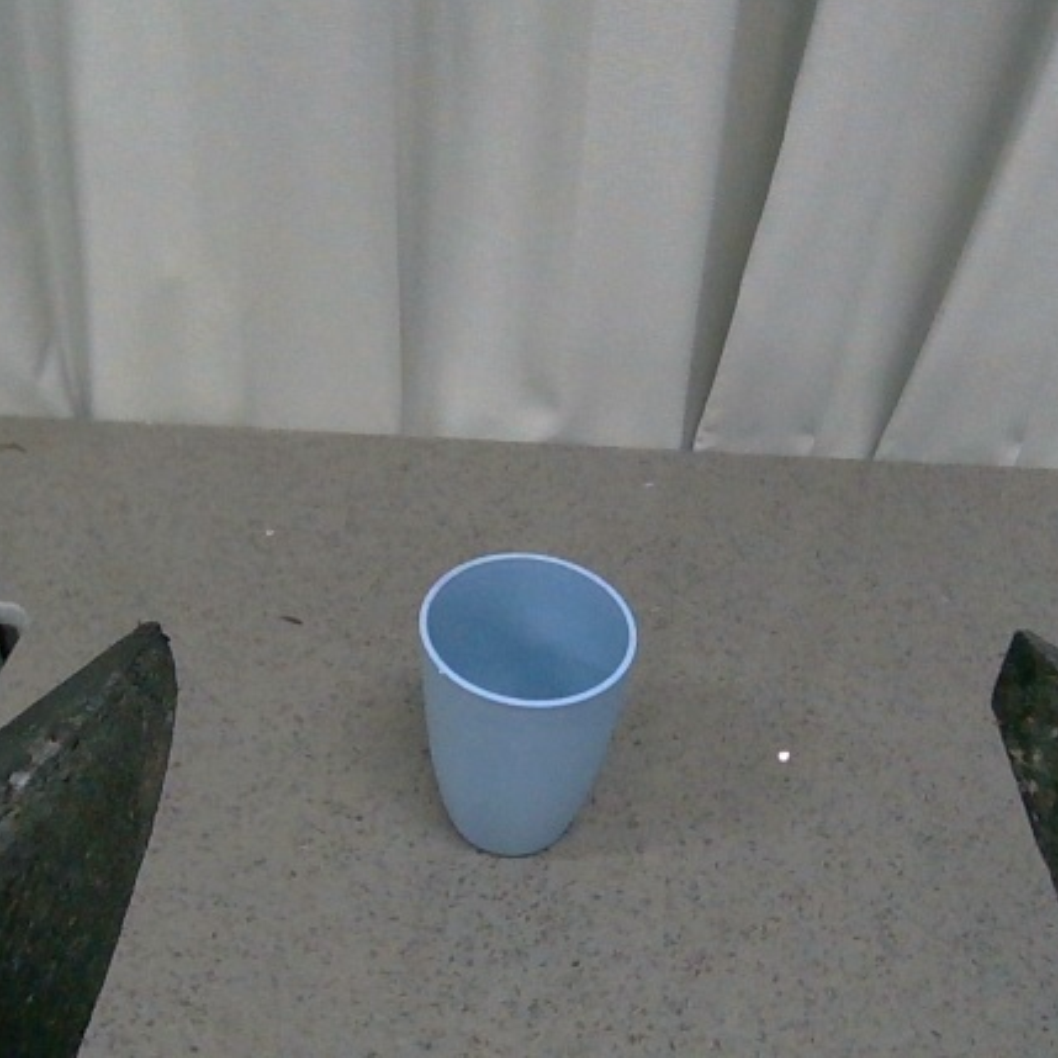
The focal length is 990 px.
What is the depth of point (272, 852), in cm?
39.6
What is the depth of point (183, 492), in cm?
60.2
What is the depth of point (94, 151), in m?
0.574
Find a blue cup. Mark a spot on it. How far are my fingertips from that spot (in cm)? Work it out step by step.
Where the fingertips would meet: at (587, 660), depth ≈ 10.2 cm
Blue cup: at (529, 637), depth ≈ 41.0 cm
Ahead = object depth - fingertip depth = 41.0 - 10.2 = 30.8 cm
Right of the fingertips ≈ 0.7 cm
Down from the fingertips ≈ 4.6 cm
Straight-line distance = sqrt(ahead^2 + right^2 + down^2) = sqrt(30.8^2 + 0.7^2 + 4.6^2) = 31.1 cm
